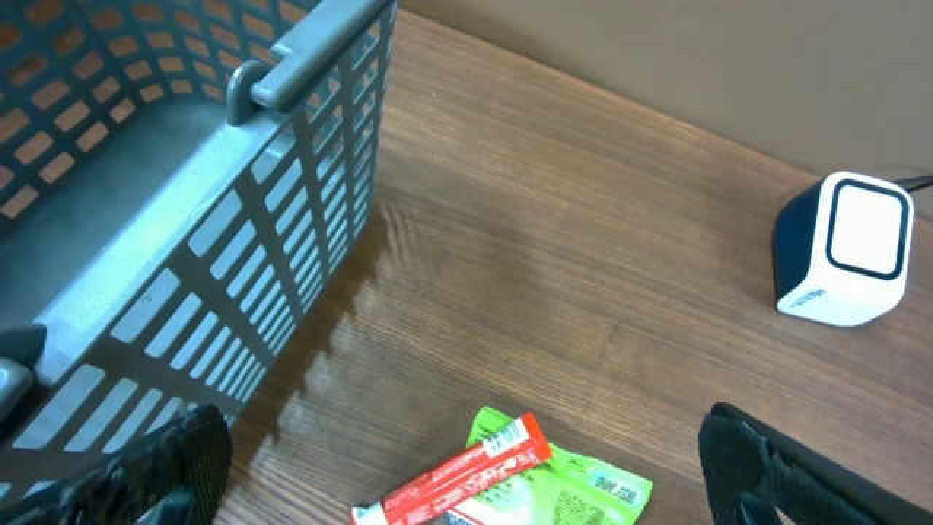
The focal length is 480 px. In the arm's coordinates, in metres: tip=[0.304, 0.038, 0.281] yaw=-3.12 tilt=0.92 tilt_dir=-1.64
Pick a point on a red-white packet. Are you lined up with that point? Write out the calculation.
Red-white packet: at (513, 449)
Where the gripper would land if it went straight down: (416, 478)
Offset right in the image ≈ 0.067 m
Offset up in the image ≈ 0.019 m
Image right, in the arm's axes = (cos(yaw), sin(yaw)) = (cos(-3.12), sin(-3.12)) = (-1.000, -0.022)
Image up, in the arm's axes = (-sin(yaw), cos(yaw)) = (0.022, -1.000)
Move = offset right × image right + offset up × image up = 0.067 × (-1.000, -0.022) + 0.019 × (0.022, -1.000) = (-0.067, -0.020) m
New position = tip + move = (0.304, 0.038) + (-0.067, -0.020) = (0.237, 0.018) m
Length of the move = √((-0.067)² + (-0.020)²) = 0.070 m
Lined up (within 0.02 m)? 0.070 ≥ 0.02, so no
